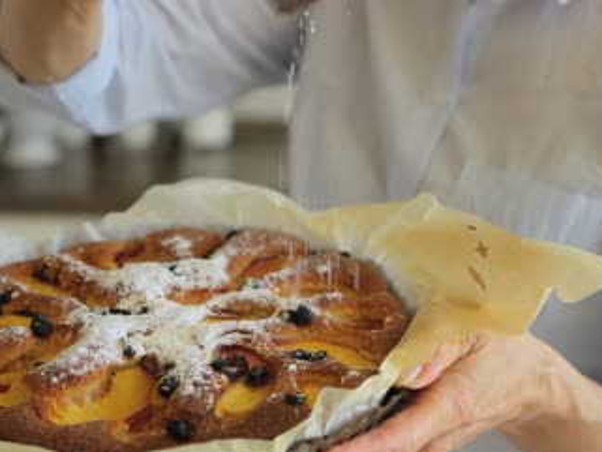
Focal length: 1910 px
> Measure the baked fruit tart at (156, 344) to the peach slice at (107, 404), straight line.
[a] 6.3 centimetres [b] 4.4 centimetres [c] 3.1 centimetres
b
